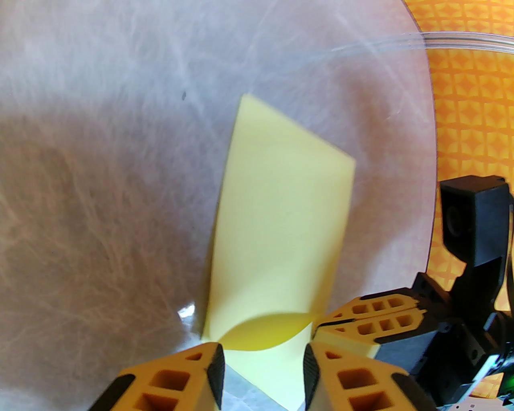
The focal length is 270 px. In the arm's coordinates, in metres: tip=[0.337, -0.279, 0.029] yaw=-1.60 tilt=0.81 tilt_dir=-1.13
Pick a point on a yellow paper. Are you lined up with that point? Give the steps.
Yellow paper: pixel (284, 202)
Spot straight below the gripper: (211, 322)
Error right in the image ≈ 0.042 m
Error up in the image ≈ 0.047 m
Image right, in the arm's axes = (cos(yaw), sin(yaw)) = (cos(-1.60), sin(-1.60)) = (-0.029, -1.000)
Image up, in the arm's axes = (-sin(yaw), cos(yaw)) = (1.000, -0.029)
Move = error right * image right + error up * image up = 0.042 * (-0.029, -1.000) + 0.047 * (1.000, -0.029) = (0.046, -0.043) m
Target = tip + move = (0.337, -0.279) + (0.046, -0.043) = (0.383, -0.322) m
Length of the move = sqrt(0.046^2 + (-0.043)^2) = 0.063 m
Lined up (within 0.02 m)? 0.063 >= 0.02, so no
